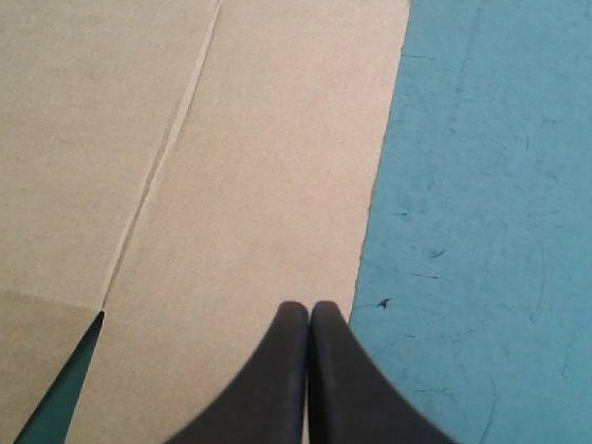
Operator: How far does pixel x=232, y=40 lie from the point of view of this shot?
Robot: Maybe 27.0 cm.
Operator: what is distance of pixel x=395, y=55 to the camera
Robot: Looks like 26.5 cm.
Operator: How far does pixel x=426, y=311 lie from the point of view of this shot?
Robot: Looks like 22.6 cm.
Operator: Tell me the distance from the camera to pixel x=77, y=189.
Robot: 24.6 cm.
Operator: How much distance separates the camera from pixel x=401, y=203?
Robot: It's 24.1 cm away.
Operator: Tell me how far into the scene pixel x=317, y=38 sits, measured from the camera.
Robot: It's roughly 26.9 cm from the lens.
Operator: How far away from the viewer does pixel x=516, y=16 sit?
Robot: Roughly 27.1 cm from the viewpoint.
